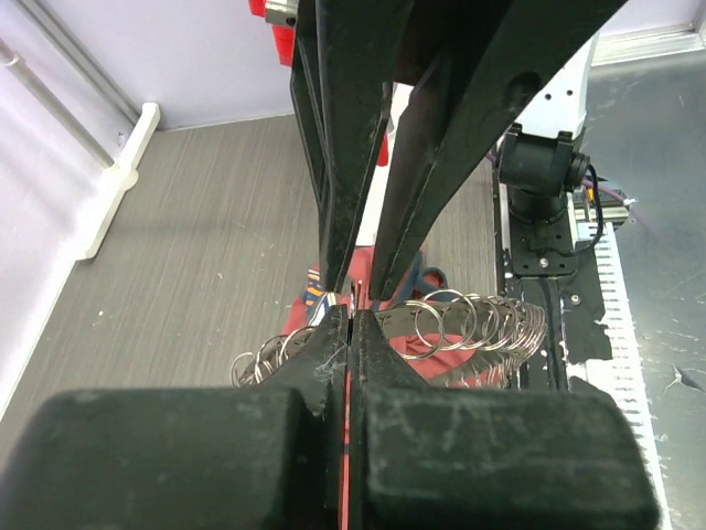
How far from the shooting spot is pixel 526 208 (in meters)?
0.513

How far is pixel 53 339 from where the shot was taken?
678 mm

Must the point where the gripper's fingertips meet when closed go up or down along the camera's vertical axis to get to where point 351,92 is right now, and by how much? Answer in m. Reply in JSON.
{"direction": "up", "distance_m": 0.057}

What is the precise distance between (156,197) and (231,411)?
83.1 centimetres

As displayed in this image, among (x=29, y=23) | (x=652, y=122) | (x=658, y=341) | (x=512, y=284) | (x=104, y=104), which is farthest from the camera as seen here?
(x=104, y=104)

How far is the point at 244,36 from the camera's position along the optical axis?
0.723 metres

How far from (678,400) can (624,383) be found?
4.6 cm

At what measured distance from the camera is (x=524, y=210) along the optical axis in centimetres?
52.0

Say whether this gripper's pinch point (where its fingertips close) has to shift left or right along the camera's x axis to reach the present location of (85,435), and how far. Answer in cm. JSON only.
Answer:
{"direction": "left", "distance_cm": 1.8}

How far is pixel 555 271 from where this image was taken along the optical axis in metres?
0.500

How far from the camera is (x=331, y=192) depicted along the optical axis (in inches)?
4.67

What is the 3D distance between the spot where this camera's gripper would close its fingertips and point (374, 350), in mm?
48

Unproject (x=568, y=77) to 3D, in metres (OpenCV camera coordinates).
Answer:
(0.194, -0.170, 0.385)

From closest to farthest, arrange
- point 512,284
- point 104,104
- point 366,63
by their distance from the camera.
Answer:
point 366,63, point 512,284, point 104,104

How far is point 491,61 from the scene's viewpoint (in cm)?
9.2

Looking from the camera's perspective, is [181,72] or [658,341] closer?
[658,341]

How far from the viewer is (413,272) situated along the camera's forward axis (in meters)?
0.519

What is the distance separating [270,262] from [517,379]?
365mm

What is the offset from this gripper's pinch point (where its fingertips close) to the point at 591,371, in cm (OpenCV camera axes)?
(25.0, 9.2, 29.6)

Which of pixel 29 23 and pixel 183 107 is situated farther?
pixel 183 107

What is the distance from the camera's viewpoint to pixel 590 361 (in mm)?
451

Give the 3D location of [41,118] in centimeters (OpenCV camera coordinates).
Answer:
(-52.9, -25.2, 72.5)

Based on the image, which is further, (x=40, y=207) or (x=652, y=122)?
(x=40, y=207)

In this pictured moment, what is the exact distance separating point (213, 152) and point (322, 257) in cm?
72.7

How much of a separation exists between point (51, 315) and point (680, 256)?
897 millimetres

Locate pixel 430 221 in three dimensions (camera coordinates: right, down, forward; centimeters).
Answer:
(2.3, -1.3, 12.6)

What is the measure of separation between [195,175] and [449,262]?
490mm
